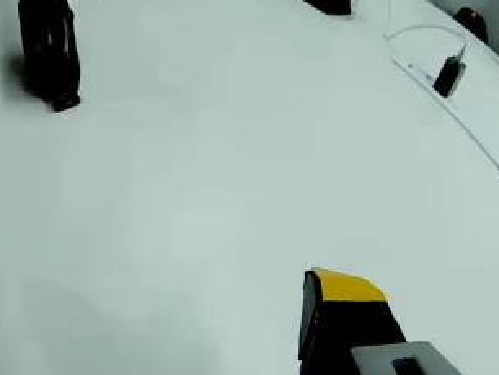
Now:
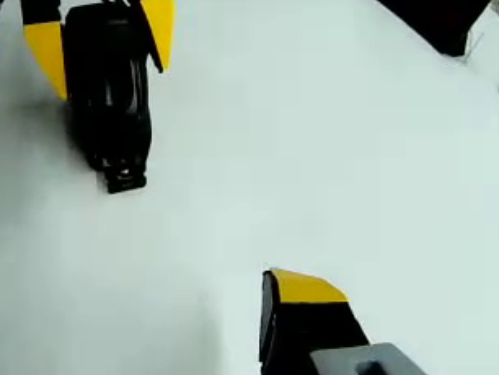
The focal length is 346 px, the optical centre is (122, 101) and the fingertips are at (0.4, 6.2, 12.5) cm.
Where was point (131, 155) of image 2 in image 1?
[71, 87]
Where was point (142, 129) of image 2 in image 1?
[74, 70]
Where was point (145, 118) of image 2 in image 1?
[75, 60]
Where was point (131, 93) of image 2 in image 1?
[64, 39]
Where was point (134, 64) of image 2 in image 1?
[65, 20]
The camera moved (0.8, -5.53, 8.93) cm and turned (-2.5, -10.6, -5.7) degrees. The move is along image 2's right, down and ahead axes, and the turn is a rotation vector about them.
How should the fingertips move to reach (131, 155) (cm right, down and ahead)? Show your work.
In image 1: (71, 87)
Lens distortion: small
Without the rotation = (71, 87) rotated by (2.5, 10.6, 5.7) degrees = (138, 70)
Shift in y = 70 - 155 = -85 px
Pixels from centre = 70 - 101 = -31 px
Depth = (focal length * move down - pixels from centre * move ahead) / shift = (346 * (-5.53) - (-31) * 8.93) / (-85) = (-1913.38 - (-276.83)) / (-85) = -1636.55 / (-85) = 19.3 cm
Right of the camera = (x - centre x) * depth / focal length = (131 - 122) * 19.3 / 346 = 0.5 cm
Down from the camera = (y - centre y) * depth / focal length = (155 - 101) * 19.3 / 346 = 3.0 cm
Offset = (right, down, depth) - fingertips = (0.5, 3.0, 19.3) - (0.4, 6.2, 12.5) = (0.1, -3.2, 6.8) cm
Between the fingers? no
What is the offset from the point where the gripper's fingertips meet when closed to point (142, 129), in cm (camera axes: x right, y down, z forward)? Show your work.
In image 1: (74, 70)
Lens distortion: small
Without the rotation = (74, 70) rotated by (2.5, 10.6, 5.7) degrees = (142, 54)
Shift in y = 54 - 129 = -75 px
Pixels from centre = 54 - 101 = -47 px
Depth = (focal length * move down - pixels from centre * move ahead) / shift = (346 * (-5.53) - (-47) * 8.93) / (-75) = (-1913.38 - (-419.71)) / (-75) = -1493.67 / (-75) = 19.9 cm
Right of the camera = (x - centre x) * depth / focal length = (142 - 122) * 19.9 / 346 = 1.2 cm
Down from the camera = (y - centre y) * depth / focal length = (129 - 101) * 19.9 / 346 = 1.6 cm
Offset = (right, down, depth) - fingertips = (1.2, 1.6, 19.9) - (0.4, 6.2, 12.5) = (0.8, -4.6, 7.4) cm
Between the fingers? no
